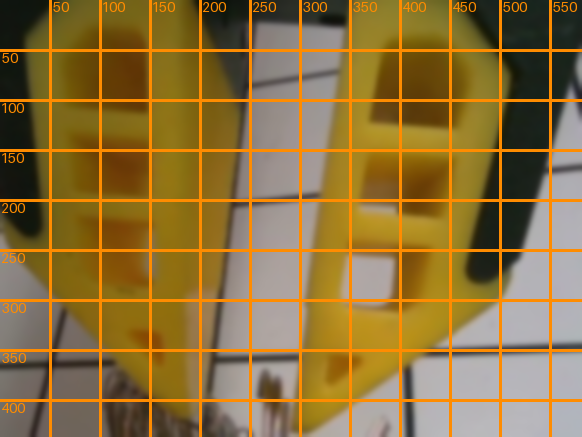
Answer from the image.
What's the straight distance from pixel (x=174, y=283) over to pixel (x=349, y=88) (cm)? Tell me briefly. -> The direct distance between pixel (x=174, y=283) and pixel (x=349, y=88) works out to 3.5 cm.
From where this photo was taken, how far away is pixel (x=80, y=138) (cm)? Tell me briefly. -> Pixel (x=80, y=138) lies at roughly 7.9 cm from the camera.
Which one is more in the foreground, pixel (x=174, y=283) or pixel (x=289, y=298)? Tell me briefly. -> Comparing how far pixel (x=174, y=283) and pixel (x=289, y=298) are from the camera, the nearer is pixel (x=174, y=283).
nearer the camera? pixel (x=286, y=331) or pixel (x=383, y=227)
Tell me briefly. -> Out of pixel (x=286, y=331) and pixel (x=383, y=227), closest to the camera is pixel (x=383, y=227).
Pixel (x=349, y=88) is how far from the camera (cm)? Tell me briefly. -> Along the camera's viewing axis, pixel (x=349, y=88) is 7.4 cm out.
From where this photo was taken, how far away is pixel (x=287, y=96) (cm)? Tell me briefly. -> Pixel (x=287, y=96) has a depth from the camera of 40.5 cm.
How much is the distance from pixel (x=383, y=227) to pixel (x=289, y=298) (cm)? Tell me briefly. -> As the crow flies, pixel (x=383, y=227) to pixel (x=289, y=298) is 24.4 cm.
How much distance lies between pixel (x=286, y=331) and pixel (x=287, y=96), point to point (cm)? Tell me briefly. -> In the real scene, pixel (x=286, y=331) and pixel (x=287, y=96) are separated by 17.0 cm, point to point.
